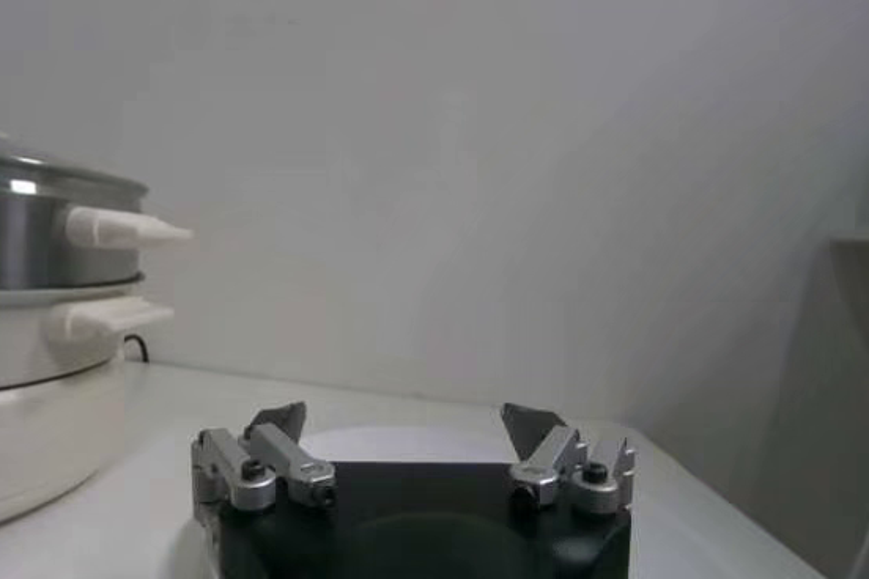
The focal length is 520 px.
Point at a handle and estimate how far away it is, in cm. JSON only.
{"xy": [98, 318], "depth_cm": 30.8}
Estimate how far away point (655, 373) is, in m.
0.648
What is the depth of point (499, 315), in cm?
65.5
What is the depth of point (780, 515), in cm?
65.2
